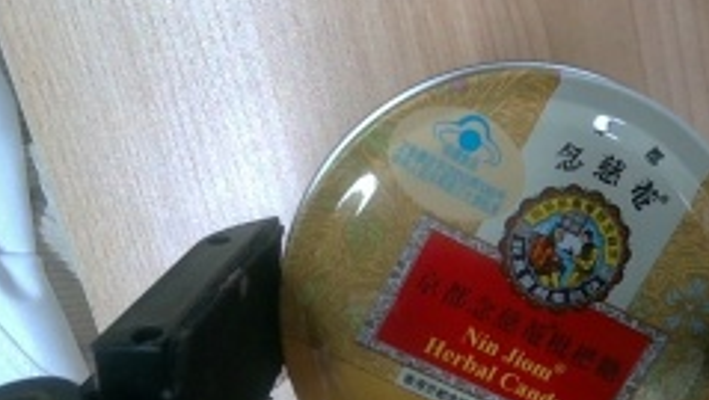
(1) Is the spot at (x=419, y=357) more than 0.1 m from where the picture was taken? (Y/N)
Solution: N.
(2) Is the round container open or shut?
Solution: It is shut.
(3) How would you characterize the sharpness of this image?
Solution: Slightly blurry and low in resolution
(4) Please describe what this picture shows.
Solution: A round, mostly gold tin of Nin Jiom herbal candy with a red label rests on a light wood-grain surface beside a black gripper part.
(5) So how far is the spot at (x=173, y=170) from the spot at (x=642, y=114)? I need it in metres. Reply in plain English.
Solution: approx 0.109 m
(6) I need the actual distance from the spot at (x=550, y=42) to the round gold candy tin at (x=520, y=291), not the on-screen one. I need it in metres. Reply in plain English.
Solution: approx 0.080 m
